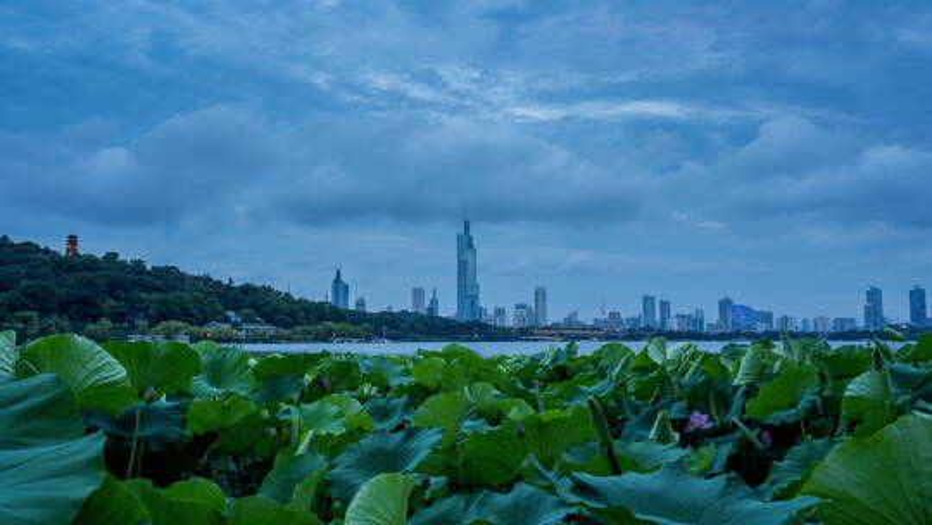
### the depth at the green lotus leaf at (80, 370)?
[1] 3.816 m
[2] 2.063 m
[1] 3.816 m

